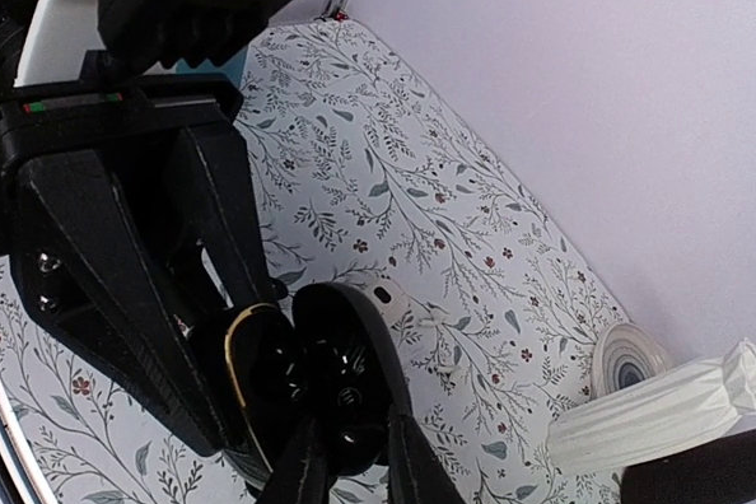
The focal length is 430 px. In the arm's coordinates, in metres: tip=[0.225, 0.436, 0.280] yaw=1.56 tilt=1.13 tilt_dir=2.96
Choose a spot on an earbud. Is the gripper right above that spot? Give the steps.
Earbud: at (351, 438)
Where the gripper would land: (241, 474)
Gap right in the image ≈ -0.003 m
Gap up in the image ≈ -0.003 m
Image right, in the arm's axes = (cos(yaw), sin(yaw)) = (cos(1.56), sin(1.56)) = (0.011, 1.000)
Image up, in the arm's axes = (-sin(yaw), cos(yaw)) = (-1.000, 0.011)
Move = gap right · image right + gap up · image up = -0.003 · (0.011, 1.000) + (-0.003) · (-1.000, 0.011) = (0.003, -0.003) m
New position = tip + move = (0.225, 0.436) + (0.003, -0.003) = (0.228, 0.433) m
Distance to move = √(0.003² + (-0.003)²) = 0.004 m
Lined up (within 0.02 m)? 0.004 < 0.02, so yes
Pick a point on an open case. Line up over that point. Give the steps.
Open case: at (260, 379)
Where the gripper would land: (241, 474)
Gap right in the image ≈ -0.024 m (measured in the arm's xy plane; from this camera angle, the point appears right of the landing spot)
Gap up in the image ≈ 0.010 m
Image right, in the arm's axes = (cos(yaw), sin(yaw)) = (cos(1.56), sin(1.56)) = (0.011, 1.000)
Image up, in the arm's axes = (-sin(yaw), cos(yaw)) = (-1.000, 0.011)
Move = gap right · image right + gap up · image up = -0.024 · (0.011, 1.000) + 0.010 · (-1.000, 0.011) = (-0.010, -0.024) m
New position = tip + move = (0.225, 0.436) + (-0.010, -0.024) = (0.215, 0.412) m
Distance to move = √((-0.010)² + (-0.024)²) = 0.026 m
Lined up before the move (within 0.02 m)? 0.026 ≥ 0.02, so no
